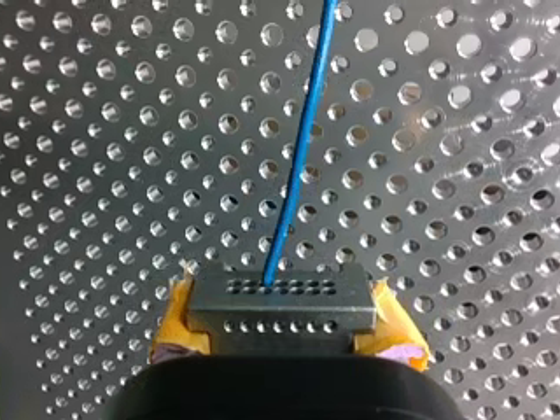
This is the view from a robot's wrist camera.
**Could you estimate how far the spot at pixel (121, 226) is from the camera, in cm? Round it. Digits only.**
29

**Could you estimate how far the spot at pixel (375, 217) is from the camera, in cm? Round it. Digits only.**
25

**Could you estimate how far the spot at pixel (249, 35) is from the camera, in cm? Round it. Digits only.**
23

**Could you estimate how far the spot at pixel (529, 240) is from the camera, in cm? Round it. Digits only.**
24

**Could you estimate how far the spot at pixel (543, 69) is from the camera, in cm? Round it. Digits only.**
21

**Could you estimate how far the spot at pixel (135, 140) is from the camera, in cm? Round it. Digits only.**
26

